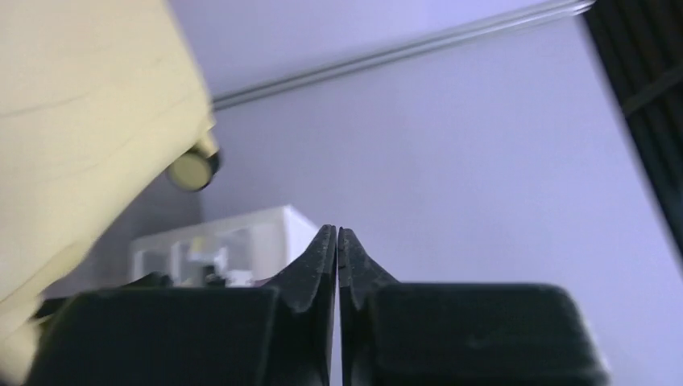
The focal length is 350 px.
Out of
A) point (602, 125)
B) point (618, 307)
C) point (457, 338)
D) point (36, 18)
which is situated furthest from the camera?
point (602, 125)

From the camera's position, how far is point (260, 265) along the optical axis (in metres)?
0.508

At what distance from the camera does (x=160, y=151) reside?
0.990ft

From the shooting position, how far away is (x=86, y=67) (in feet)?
0.780

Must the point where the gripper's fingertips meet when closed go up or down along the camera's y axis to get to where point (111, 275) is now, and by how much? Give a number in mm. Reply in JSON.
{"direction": "down", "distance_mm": 99}

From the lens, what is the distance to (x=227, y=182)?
83.4 centimetres

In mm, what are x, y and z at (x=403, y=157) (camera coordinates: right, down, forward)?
(136, -84, 769)

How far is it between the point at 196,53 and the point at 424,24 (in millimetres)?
478

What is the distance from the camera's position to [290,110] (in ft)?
2.754

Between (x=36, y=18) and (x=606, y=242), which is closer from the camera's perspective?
(x=36, y=18)

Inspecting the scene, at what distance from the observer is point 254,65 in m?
0.765

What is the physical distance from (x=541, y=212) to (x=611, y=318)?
22.9cm

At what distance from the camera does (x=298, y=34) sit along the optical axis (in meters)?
0.703

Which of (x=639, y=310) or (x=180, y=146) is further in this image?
(x=639, y=310)

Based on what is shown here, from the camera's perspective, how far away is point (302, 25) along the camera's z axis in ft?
2.230

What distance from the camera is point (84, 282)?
0.458m

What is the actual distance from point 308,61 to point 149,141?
568 mm

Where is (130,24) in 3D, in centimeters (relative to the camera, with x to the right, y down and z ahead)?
(-18.2, -14.8, 29.7)

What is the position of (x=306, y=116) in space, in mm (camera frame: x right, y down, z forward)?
(-83, -189, 830)

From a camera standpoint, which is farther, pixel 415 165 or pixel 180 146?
pixel 415 165

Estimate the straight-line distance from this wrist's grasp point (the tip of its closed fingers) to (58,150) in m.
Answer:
0.178

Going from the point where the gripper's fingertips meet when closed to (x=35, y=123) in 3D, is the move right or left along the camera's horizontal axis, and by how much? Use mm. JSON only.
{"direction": "left", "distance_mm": 169}

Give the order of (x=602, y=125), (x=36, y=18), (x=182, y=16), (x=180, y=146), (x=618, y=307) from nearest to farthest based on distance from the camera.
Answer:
(x=36, y=18), (x=180, y=146), (x=182, y=16), (x=618, y=307), (x=602, y=125)

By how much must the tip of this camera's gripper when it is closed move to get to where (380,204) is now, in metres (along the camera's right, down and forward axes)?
(0.088, 0.003, 0.609)

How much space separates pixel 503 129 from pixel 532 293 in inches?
31.23

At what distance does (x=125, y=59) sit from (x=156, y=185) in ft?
1.385

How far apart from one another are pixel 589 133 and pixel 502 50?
25.6cm
